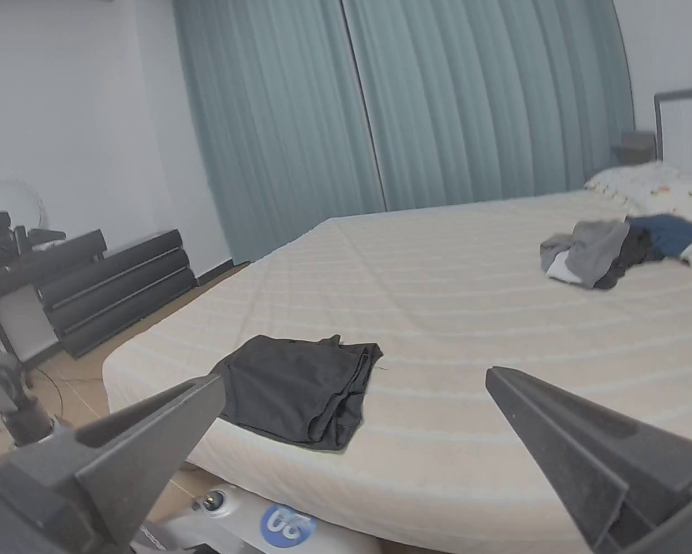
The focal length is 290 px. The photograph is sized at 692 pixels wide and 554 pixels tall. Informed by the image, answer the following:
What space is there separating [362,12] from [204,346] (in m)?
2.02

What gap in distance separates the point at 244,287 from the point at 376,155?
4.222ft

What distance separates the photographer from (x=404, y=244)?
1076 millimetres

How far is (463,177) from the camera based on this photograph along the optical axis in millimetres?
1664

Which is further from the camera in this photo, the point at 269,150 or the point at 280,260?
the point at 269,150

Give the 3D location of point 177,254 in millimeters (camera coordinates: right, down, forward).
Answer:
(-1441, -157, 2260)

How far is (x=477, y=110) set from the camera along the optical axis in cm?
145.0

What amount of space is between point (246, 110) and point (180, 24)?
1247mm

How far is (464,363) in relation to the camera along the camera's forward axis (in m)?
0.47

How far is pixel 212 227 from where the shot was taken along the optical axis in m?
2.54

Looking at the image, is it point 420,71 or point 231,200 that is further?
point 231,200

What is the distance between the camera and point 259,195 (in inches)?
90.76

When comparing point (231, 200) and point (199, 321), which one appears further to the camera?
point (231, 200)

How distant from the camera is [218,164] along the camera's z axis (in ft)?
7.69

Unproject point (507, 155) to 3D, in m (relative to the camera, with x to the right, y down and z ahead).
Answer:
(0.984, -0.703, 1.503)

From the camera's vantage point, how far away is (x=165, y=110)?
1975 mm

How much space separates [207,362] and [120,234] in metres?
2.15

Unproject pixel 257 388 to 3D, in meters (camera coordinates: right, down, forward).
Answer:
(-0.158, 0.204, 0.506)

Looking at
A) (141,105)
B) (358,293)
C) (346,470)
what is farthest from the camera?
(141,105)

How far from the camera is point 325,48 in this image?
1.57 meters

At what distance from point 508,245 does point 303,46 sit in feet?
6.12

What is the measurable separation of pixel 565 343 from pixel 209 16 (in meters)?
3.06

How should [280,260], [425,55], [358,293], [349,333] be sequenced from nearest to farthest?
1. [349,333]
2. [358,293]
3. [280,260]
4. [425,55]
